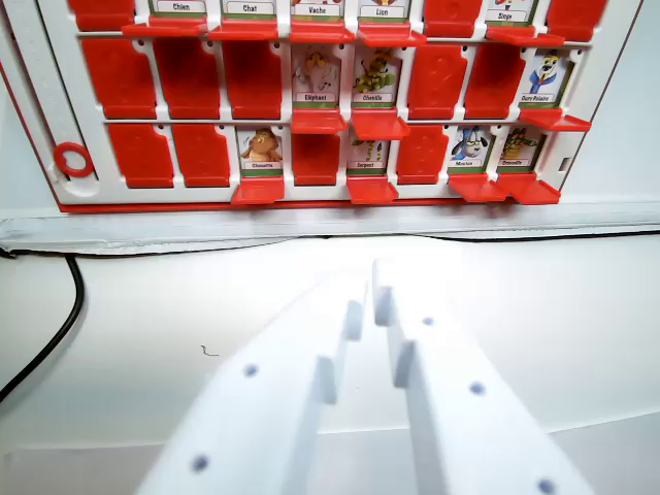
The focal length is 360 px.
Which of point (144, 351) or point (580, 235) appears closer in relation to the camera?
point (144, 351)

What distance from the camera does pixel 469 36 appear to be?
17.9 cm

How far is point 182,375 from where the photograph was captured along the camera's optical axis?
0.222 m

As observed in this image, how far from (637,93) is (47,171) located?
40.0 cm

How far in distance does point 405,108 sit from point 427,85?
0.052 feet

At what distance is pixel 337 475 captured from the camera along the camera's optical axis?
0.703 feet

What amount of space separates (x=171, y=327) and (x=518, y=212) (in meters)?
0.240

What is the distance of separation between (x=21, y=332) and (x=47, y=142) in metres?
0.118

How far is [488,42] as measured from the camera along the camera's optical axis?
0.597ft

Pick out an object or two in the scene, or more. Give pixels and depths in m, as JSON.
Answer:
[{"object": "game board", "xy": [41, 93], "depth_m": 0.179}, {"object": "elephant card", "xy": [316, 78], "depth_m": 0.188}, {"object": "yellow animal card", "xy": [373, 78], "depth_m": 0.191}, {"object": "bare white desk", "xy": [155, 309], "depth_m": 0.227}]

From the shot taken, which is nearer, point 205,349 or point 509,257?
point 205,349

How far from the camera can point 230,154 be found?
8.10 inches

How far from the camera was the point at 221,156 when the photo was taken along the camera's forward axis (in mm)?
204

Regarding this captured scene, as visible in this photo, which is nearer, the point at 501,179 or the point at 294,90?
the point at 294,90

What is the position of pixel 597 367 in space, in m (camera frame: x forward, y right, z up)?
(0.245, 0.182, -0.092)

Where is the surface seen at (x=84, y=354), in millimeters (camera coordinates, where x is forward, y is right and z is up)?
(220, -152, -74)

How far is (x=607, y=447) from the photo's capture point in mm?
234

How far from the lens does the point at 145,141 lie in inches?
7.67
